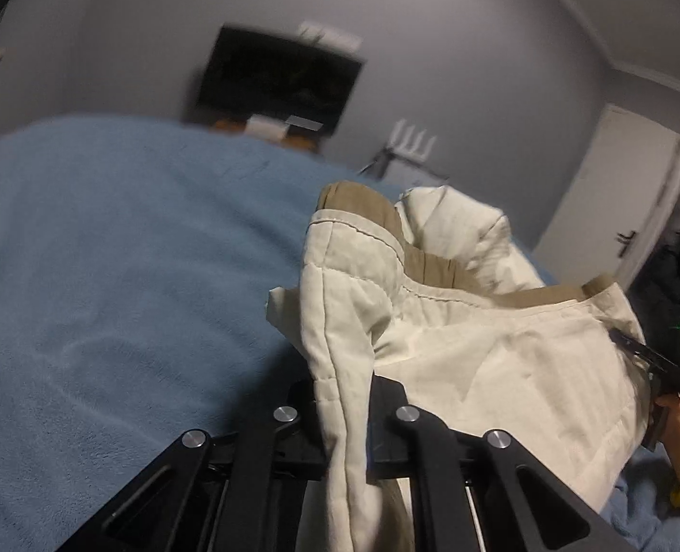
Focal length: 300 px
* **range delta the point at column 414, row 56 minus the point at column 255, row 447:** 3.8 feet
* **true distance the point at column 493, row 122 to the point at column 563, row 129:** 2.6 feet
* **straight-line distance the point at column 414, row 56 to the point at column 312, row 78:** 1.9 feet
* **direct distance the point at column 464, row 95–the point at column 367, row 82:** 1.9 feet
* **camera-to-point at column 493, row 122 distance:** 4.9 feet
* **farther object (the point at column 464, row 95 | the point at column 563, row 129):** the point at column 563, row 129
